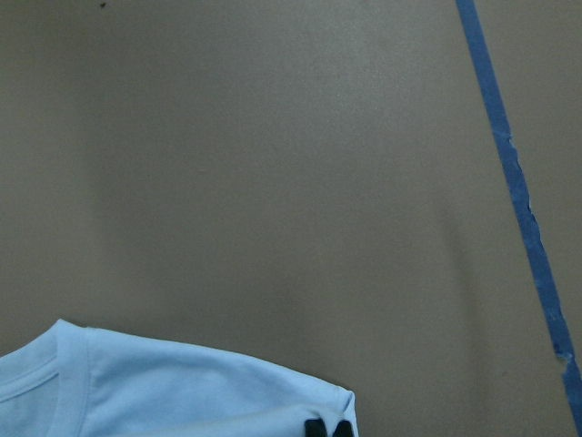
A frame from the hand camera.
A string stretched from the point at column 145, row 404 to the point at column 166, row 32 would measure 8.9 inches.
By my estimate, the point at column 365, row 336 is 9.3 inches from the camera.
Measured from the camera, the point at column 293, row 320 is 9.5 inches away.
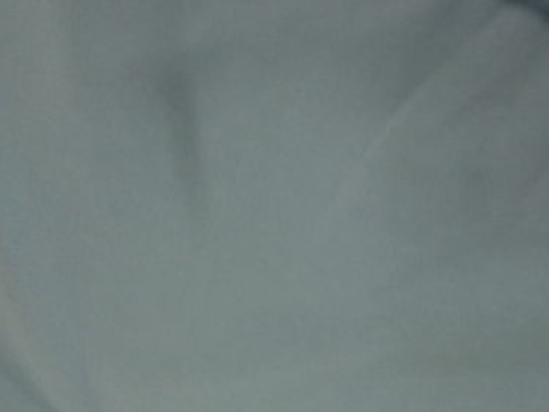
A string stretched from the point at column 371, row 393 to the point at column 235, row 316 would measure 2.3 inches.
By my estimate, the point at column 14, row 380 is 11.3 inches from the camera.
Measured from the camera, the point at column 22, row 344 is 11.1 inches away.
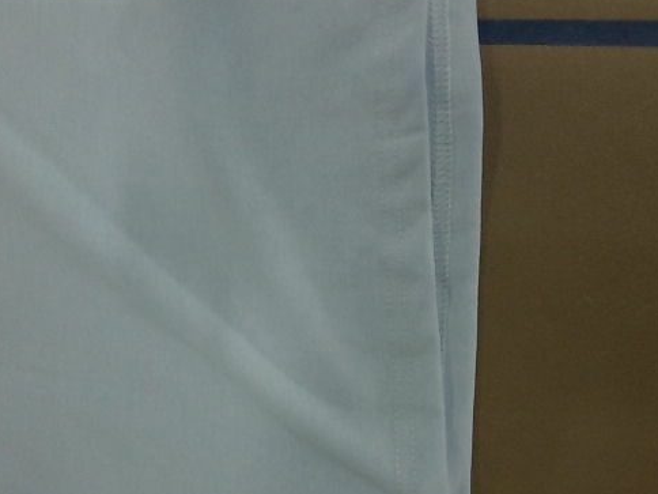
A string stretched from the point at column 411, row 218 to the point at column 83, row 53 would measure 6.2 inches.
By my estimate, the point at column 83, row 53 is 10.7 inches from the camera.
Measured from the camera, the point at column 608, row 372 is 9.3 inches away.
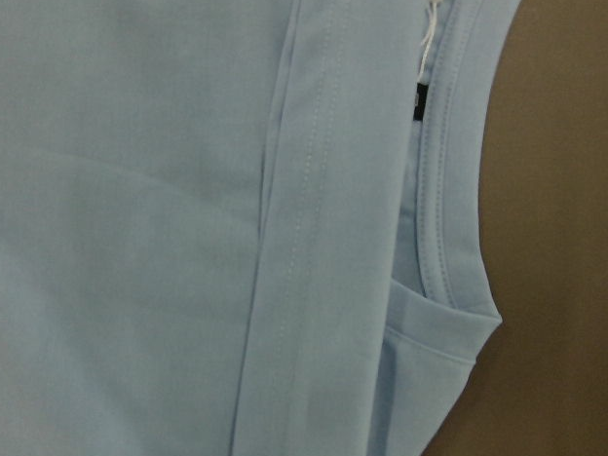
A string stretched from the point at column 33, row 28 to the point at column 42, row 369 would measure 5.5 inches.
By my estimate, the point at column 42, row 369 is 6.9 inches from the camera.
Measured from the camera, the point at column 198, row 12 is 7.3 inches away.
